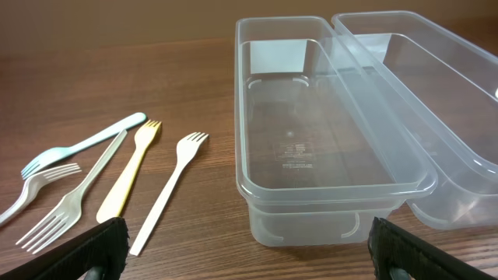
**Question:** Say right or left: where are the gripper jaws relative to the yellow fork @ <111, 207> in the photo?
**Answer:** right

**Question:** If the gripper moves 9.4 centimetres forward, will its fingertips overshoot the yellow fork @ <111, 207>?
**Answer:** no

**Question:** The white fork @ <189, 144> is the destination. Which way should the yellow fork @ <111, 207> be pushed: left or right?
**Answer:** right

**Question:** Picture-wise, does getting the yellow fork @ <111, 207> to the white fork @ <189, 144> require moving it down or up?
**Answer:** up

